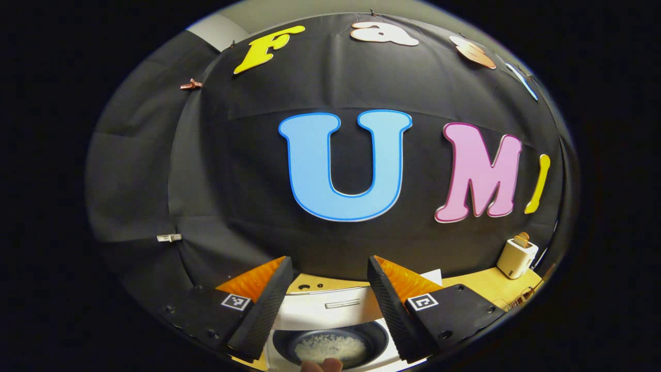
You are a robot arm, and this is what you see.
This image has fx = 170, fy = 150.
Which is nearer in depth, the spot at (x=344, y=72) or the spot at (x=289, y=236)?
the spot at (x=344, y=72)
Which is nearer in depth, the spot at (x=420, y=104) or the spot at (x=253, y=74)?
the spot at (x=420, y=104)
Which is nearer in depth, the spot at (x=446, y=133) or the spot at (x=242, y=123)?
the spot at (x=446, y=133)
